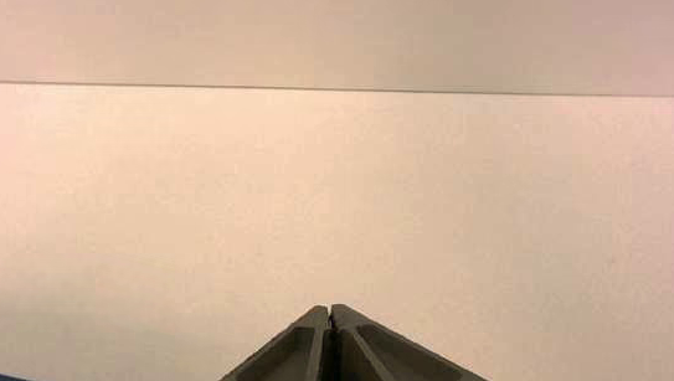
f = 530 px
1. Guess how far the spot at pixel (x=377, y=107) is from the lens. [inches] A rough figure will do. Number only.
24
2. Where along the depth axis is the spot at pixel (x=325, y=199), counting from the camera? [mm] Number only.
535
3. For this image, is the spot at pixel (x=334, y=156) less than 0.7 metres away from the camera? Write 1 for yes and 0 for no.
1
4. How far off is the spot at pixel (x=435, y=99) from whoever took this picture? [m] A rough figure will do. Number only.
0.61
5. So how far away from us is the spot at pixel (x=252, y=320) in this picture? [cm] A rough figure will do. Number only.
46
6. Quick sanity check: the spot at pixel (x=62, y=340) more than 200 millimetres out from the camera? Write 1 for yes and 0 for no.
1
